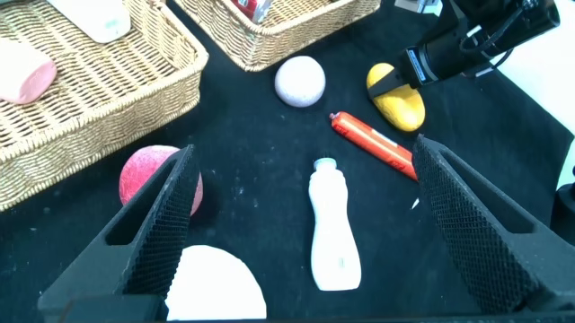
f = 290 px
the bottle at (332, 228) / the disc at (216, 287) distance: 122mm
depth at the bottle at (332, 228): 287mm
range to the disc at (216, 287): 229mm
closest to lens, the spot at pixel (256, 266) or the spot at pixel (552, 129): the spot at pixel (256, 266)
camera distance the spot at pixel (516, 25) minus the spot at pixel (434, 197): 191mm
sensor-to-spot at pixel (103, 302) distance: 61mm
